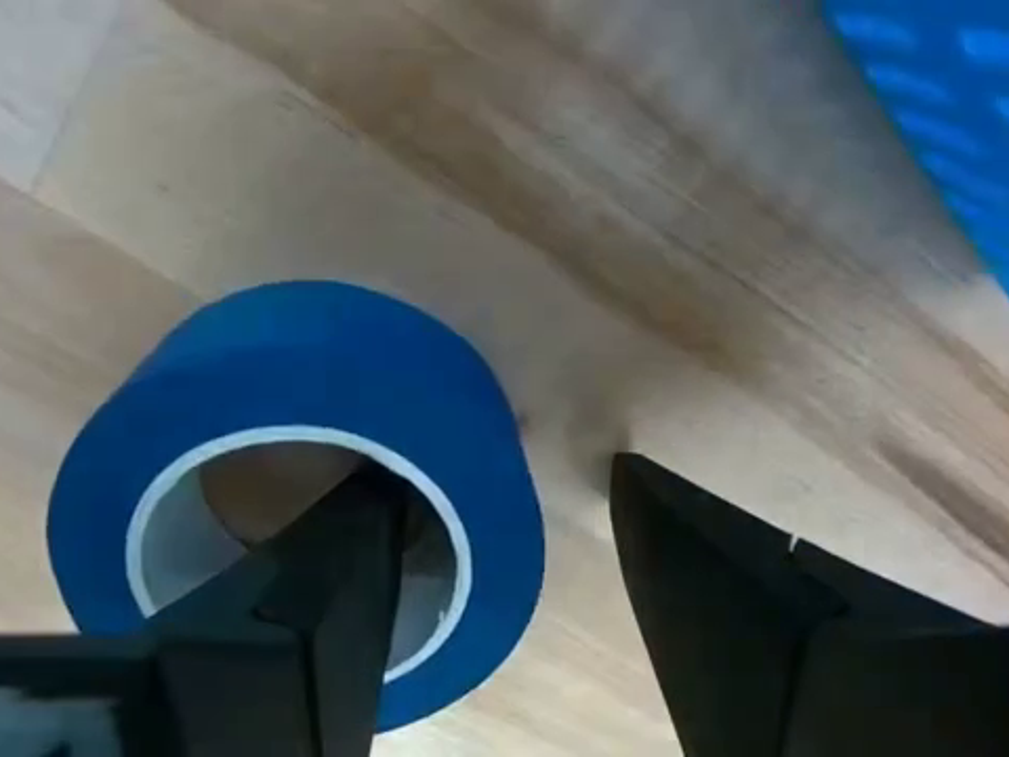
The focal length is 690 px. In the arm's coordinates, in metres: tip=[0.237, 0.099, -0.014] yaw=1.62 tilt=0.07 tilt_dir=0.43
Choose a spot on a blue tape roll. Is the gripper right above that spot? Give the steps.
Blue tape roll: pixel (307, 360)
Going straight down, the gripper lands at: (523, 493)
Error right in the picture ≈ -0.027 m
Error up in the picture ≈ 0.032 m
Picture right, in the arm's axes = (cos(yaw), sin(yaw)) = (cos(1.62), sin(1.62)) = (-0.049, 0.999)
Picture up, in the arm's axes = (-sin(yaw), cos(yaw)) = (-0.999, -0.049)
Move = error right * picture right + error up * picture up = -0.027 * (-0.049, 0.999) + 0.032 * (-0.999, -0.049) = (-0.031, -0.029) m
Target = tip + move = (0.237, 0.099) + (-0.031, -0.029) = (0.206, 0.070) m
Distance to move = sqrt((-0.031)^2 + (-0.029)^2) = 0.042 m
Lined up (within 0.02 m)? 0.042 >= 0.02, so no
